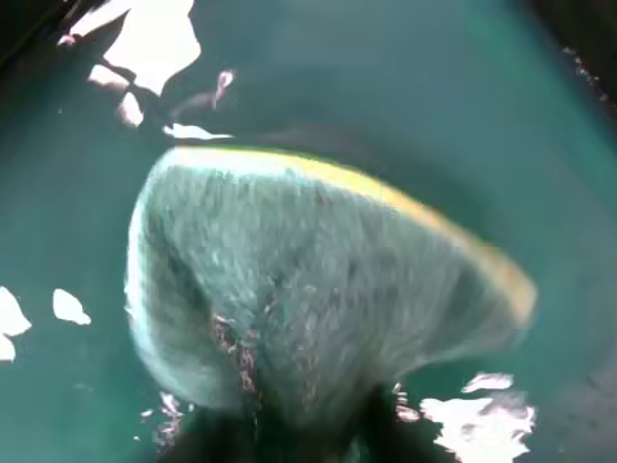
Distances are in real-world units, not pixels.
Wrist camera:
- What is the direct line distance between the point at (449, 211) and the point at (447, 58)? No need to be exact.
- Best guess: 3 cm.
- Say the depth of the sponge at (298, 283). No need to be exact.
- I'd estimate 8 cm.
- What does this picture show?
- A blurry close-up of a large, fuzzy, sponge-like object with a bright edge, against a dark teal surface with shiny white reflections.
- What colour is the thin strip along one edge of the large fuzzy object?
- The strip is yellow, turning slightly orange towards one end.
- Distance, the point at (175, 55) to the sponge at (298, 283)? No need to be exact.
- That's roughly 5 cm.
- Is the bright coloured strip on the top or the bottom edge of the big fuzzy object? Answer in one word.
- Top
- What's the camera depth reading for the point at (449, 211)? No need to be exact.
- It's 10 cm away.
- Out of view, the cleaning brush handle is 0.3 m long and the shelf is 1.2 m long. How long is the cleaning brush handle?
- 0.3 m
